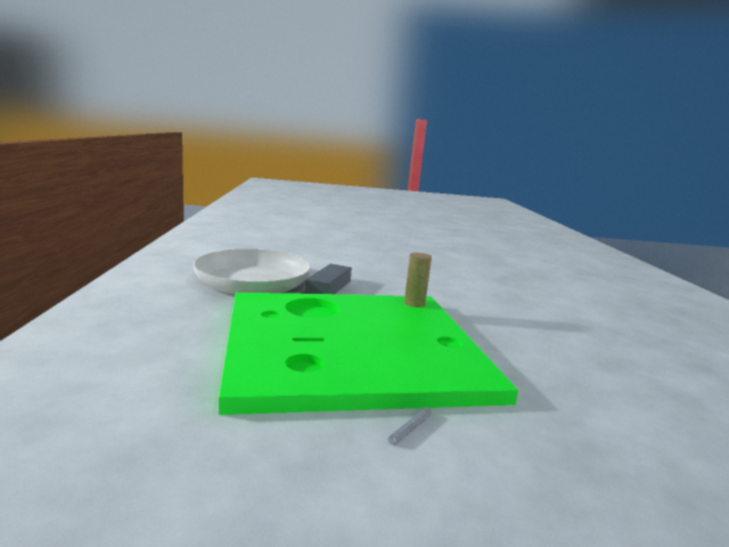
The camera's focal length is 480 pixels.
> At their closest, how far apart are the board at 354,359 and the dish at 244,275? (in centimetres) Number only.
1.0
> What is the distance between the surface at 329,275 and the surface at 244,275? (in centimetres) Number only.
11.1
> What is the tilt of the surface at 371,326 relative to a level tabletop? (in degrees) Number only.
0
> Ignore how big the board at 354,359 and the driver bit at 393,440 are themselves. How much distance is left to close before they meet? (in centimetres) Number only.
0.6
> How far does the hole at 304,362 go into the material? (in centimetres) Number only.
0.7
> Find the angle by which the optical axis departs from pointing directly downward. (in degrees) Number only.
73
